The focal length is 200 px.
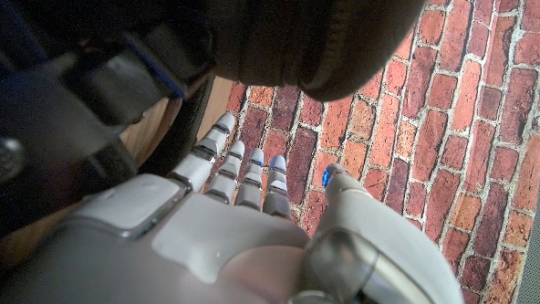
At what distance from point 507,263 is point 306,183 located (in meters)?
0.59

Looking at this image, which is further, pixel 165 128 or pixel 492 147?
pixel 492 147

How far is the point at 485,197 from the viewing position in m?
0.56

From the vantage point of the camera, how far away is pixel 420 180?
568 millimetres

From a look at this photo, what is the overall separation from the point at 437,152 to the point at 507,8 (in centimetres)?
43.5

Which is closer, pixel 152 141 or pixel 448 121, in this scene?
pixel 152 141

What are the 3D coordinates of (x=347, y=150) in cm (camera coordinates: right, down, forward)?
(20.6, -0.4, 54.6)

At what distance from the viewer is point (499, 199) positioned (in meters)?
0.56

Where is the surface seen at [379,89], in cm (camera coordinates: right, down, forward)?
(29.5, -15.4, 55.9)

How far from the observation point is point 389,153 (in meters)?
0.56

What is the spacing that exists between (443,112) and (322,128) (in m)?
0.34

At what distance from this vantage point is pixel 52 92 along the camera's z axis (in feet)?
0.16

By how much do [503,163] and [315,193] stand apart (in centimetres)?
52.7

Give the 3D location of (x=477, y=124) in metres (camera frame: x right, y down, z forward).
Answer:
(0.574, -0.069, 0.571)

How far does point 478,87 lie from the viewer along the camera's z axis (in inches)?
22.74

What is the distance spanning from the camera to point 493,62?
0.58 m

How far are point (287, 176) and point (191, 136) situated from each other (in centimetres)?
37.3

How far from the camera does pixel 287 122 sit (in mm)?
540

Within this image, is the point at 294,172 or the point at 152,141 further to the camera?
the point at 294,172

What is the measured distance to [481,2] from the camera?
593 mm

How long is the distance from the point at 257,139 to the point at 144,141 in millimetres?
352
